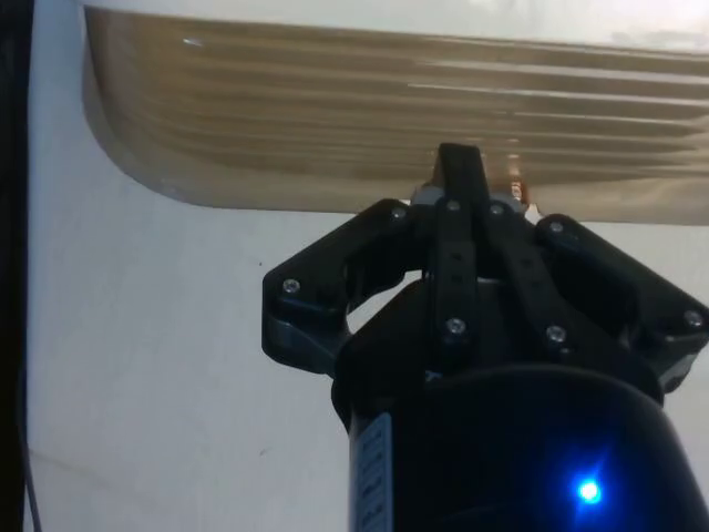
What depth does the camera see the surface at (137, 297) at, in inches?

22.4 in

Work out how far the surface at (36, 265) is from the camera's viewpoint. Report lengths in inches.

21.6 in

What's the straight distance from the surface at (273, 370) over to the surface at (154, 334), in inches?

4.3 in

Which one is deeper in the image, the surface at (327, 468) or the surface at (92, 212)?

the surface at (327, 468)

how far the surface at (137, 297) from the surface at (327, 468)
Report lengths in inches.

10.5 in

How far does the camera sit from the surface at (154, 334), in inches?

23.3 in

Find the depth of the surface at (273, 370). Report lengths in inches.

24.5 in

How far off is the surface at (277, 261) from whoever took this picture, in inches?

22.0 in

